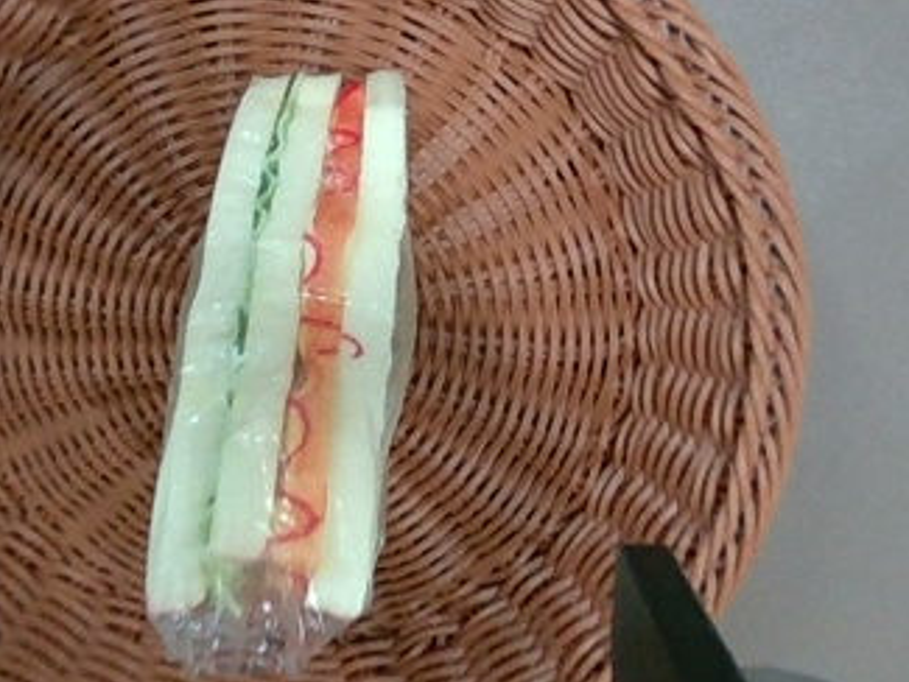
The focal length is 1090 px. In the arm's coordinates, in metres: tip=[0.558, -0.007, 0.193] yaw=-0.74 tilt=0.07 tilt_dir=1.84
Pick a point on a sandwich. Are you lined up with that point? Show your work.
Sandwich: at (289, 367)
Where the gripper would land: (352, 395)
Error right in the image ≈ -0.015 m
Error up in the image ≈ 0.006 m
Image right, in the arm's axes = (cos(yaw), sin(yaw)) = (cos(-0.74), sin(-0.74)) = (0.738, -0.674)
Image up, in the arm's axes = (-sin(yaw), cos(yaw)) = (0.674, 0.738)
Move = error right · image right + error up · image up = -0.015 · (0.738, -0.674) + 0.006 · (0.674, 0.738) = (-0.007, 0.015) m
Goal = tip + move = (0.558, -0.007) + (-0.007, 0.015) = (0.551, 0.008) m
Distance to move = √((-0.007)² + 0.015²) = 0.017 m
Lined up (within 0.02 m)? 0.017 < 0.02, so yes
